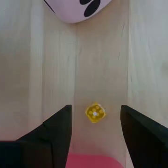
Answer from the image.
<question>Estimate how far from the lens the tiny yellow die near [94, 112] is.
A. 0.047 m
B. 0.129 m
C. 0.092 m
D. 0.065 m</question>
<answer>B</answer>
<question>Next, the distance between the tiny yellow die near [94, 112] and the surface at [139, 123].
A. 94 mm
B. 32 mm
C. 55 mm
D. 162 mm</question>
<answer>C</answer>
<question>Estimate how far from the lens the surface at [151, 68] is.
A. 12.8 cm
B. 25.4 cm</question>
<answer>A</answer>
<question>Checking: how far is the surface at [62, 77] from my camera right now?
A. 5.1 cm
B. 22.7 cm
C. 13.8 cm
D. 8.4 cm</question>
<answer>C</answer>
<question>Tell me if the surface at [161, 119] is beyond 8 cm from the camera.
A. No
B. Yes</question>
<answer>B</answer>
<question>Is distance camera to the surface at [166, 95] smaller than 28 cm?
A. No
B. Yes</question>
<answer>B</answer>
